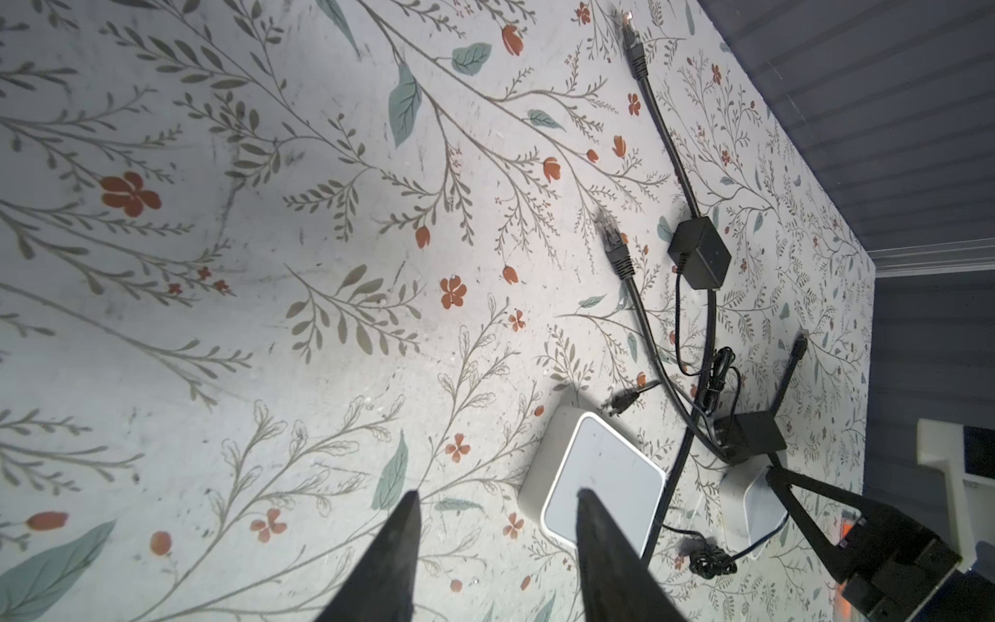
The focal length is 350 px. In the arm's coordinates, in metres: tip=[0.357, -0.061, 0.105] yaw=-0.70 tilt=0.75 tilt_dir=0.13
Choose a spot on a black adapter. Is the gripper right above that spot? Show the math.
Black adapter: at (699, 253)
Spot straight below the gripper: (393, 433)
Gap right in the image ≈ 0.237 m
Gap up in the image ≈ 0.105 m
Image right, in the arm's axes = (cos(yaw), sin(yaw)) = (cos(-0.70), sin(-0.70)) = (0.765, -0.644)
Image up, in the arm's axes = (-sin(yaw), cos(yaw)) = (0.644, 0.765)
Move = gap right × image right + gap up × image up = 0.237 × (0.765, -0.644) + 0.105 × (0.644, 0.765) = (0.249, -0.072) m
Goal = tip + move = (0.357, -0.061) + (0.249, -0.072) = (0.606, -0.133) m
Distance to move = √(0.249² + (-0.072)²) = 0.259 m
Lined up (within 0.02 m)? 0.259 ≥ 0.02, so no
